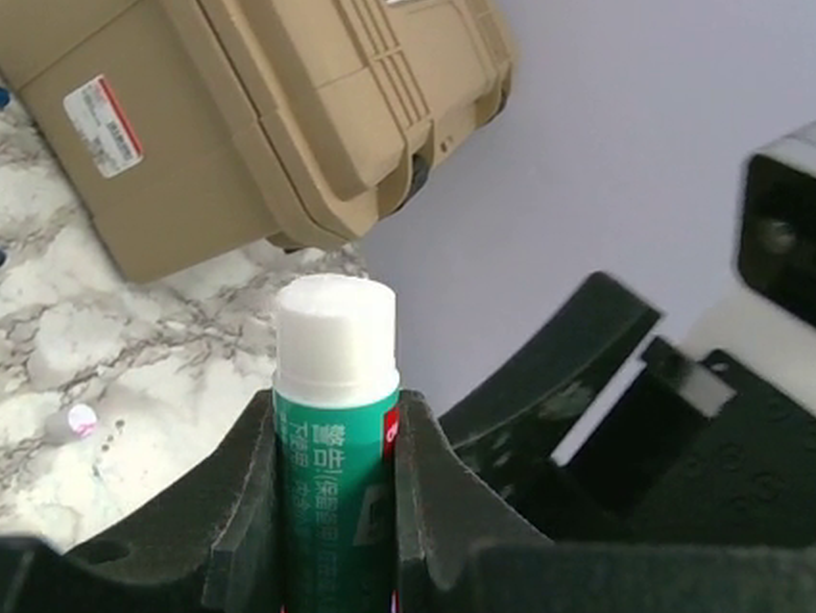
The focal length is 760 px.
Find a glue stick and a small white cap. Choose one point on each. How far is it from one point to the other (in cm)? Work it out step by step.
Glue stick: pixel (336, 379), depth ≈ 10.7 cm
Small white cap: pixel (336, 318), depth ≈ 10.4 cm
Difference across the image ≈ 0.9 cm
Depth difference = 10.7 − 10.4 = 0.3 cm
Straight-line distance = √(difference across the image² + depth difference²) = √(0.9² + 0.3²) = 0.9 cm
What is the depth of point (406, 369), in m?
0.84
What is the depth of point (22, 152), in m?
0.48
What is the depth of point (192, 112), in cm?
43.3
